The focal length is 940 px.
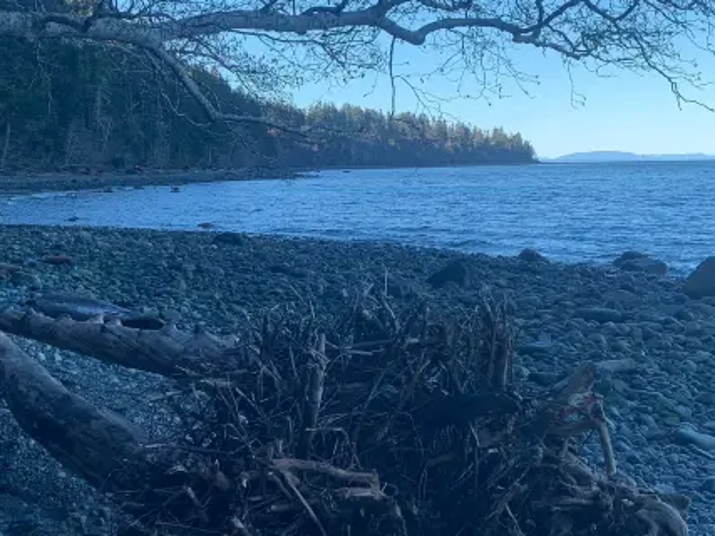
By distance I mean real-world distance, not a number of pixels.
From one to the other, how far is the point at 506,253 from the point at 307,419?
22.4m

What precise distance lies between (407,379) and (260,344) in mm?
710

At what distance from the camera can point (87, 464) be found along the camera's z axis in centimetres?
543

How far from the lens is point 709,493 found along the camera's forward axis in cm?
737

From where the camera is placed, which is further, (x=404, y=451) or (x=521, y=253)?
(x=521, y=253)

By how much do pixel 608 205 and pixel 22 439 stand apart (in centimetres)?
4613

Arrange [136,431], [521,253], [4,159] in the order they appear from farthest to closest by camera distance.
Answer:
1. [4,159]
2. [521,253]
3. [136,431]

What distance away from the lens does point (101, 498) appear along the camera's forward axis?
5776 millimetres

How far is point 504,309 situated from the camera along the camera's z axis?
4808mm

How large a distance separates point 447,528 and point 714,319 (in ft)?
38.6

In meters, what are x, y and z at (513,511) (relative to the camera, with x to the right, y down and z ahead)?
(0.71, 1.11, 4.33)

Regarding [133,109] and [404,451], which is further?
[133,109]

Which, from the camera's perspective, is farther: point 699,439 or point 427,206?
point 427,206

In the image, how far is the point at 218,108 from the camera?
6.32 meters

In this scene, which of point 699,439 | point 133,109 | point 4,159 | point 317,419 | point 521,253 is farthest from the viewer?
point 4,159

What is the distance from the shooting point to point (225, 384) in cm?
408

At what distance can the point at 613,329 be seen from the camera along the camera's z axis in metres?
13.4

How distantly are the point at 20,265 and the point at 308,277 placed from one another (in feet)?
16.8

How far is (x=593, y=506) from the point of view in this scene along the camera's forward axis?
4.43m

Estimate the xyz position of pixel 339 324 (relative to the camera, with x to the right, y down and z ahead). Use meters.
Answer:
(-0.09, 0.28, 4.72)

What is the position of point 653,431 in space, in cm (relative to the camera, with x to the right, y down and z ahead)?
(276, 152, 890)

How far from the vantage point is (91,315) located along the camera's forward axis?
10321mm

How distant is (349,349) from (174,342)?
2529 mm
